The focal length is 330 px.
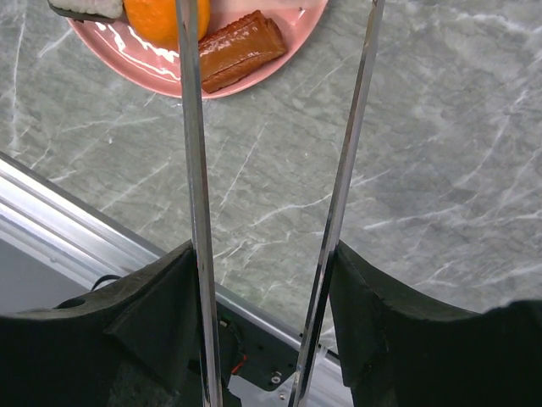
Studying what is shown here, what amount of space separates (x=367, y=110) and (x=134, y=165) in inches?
8.19

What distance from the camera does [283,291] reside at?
0.34 metres

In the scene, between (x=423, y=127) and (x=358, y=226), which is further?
(x=358, y=226)

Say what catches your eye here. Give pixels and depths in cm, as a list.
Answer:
- pink plate (145,69): 25.7 cm
- food (241,51): 23.1 cm

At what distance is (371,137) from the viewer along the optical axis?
0.27m

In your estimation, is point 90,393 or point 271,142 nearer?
point 90,393

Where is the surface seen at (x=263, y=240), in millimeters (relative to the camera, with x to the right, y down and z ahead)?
(-13, 37, 317)

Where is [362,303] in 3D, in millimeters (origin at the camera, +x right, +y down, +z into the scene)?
(21, 26, 83)

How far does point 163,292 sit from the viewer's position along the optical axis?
9.3 centimetres

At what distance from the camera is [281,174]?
11.37 inches

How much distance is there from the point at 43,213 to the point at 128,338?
0.33m

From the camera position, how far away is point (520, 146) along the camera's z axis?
25.8cm

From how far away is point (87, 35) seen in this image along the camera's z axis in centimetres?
24.8

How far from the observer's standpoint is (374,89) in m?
0.25

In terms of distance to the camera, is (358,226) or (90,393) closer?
(90,393)

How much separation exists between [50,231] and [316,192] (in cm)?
27.5

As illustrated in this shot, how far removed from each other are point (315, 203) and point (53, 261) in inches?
11.30

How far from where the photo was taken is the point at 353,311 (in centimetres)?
9.2
